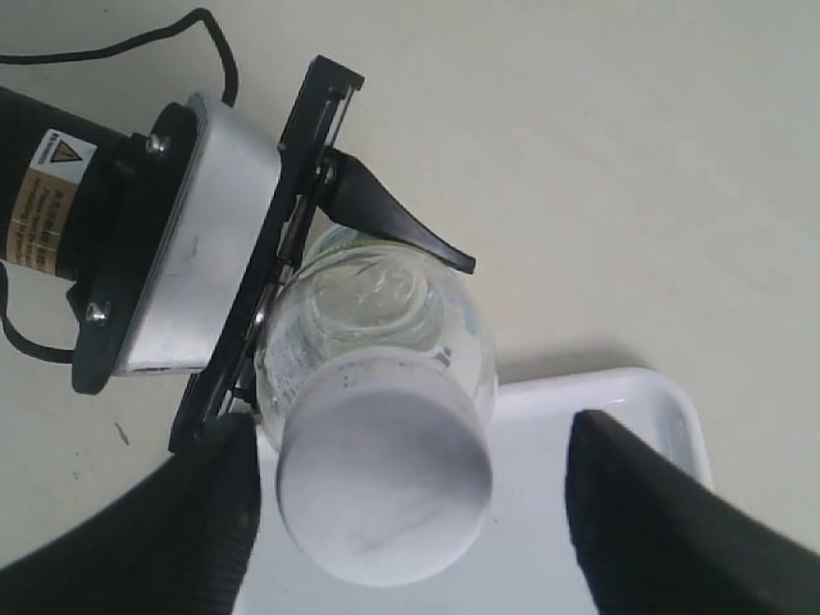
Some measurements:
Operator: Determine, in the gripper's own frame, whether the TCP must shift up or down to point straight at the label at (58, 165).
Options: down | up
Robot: up
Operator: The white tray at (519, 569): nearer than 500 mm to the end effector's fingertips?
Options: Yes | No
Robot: Yes
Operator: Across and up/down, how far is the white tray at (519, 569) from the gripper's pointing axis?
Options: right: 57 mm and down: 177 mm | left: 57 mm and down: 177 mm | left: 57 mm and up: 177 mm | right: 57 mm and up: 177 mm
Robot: right: 57 mm and down: 177 mm
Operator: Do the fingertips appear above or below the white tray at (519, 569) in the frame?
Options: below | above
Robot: above
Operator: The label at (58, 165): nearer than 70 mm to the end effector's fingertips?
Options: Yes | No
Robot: No
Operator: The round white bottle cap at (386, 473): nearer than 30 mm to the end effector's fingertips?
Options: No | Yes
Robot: Yes
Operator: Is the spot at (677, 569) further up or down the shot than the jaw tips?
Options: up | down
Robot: down
